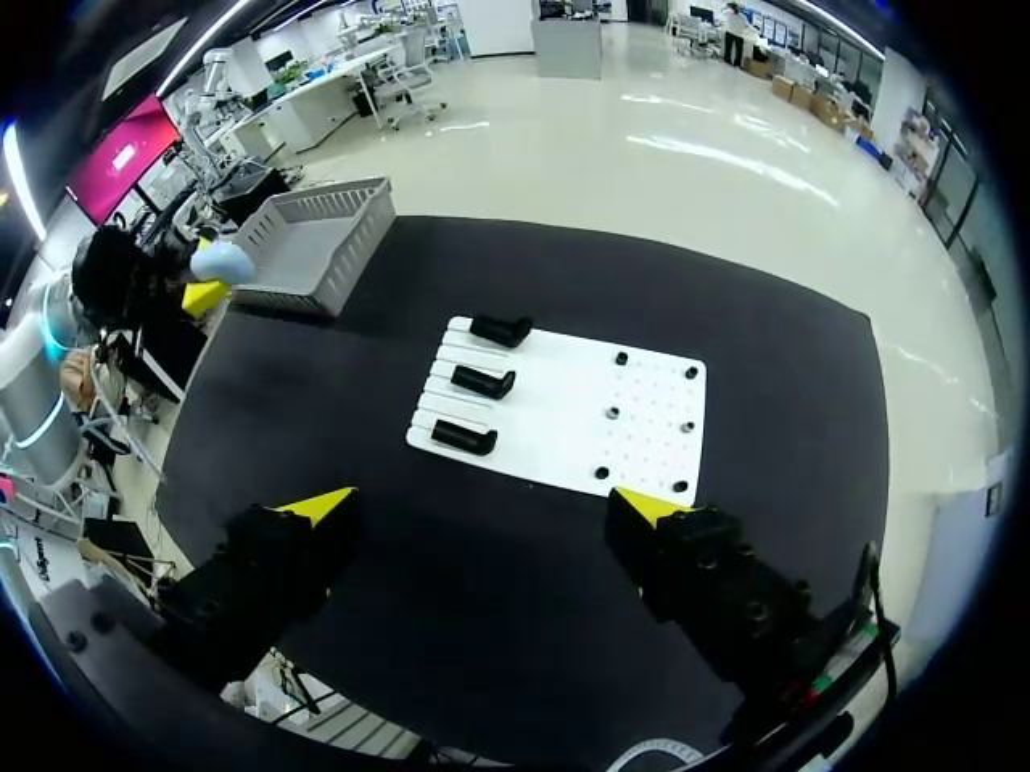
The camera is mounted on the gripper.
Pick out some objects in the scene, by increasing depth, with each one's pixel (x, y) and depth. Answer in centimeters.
1. black L-shaped handle: [448, 433]; 31.4 cm
2. white pegboard: [580, 415]; 32.4 cm
3. black L-shaped handle: [464, 377]; 33.5 cm
4. black L-shaped handle: [509, 335]; 34.7 cm
5. gray plastic basket: [309, 250]; 52.7 cm

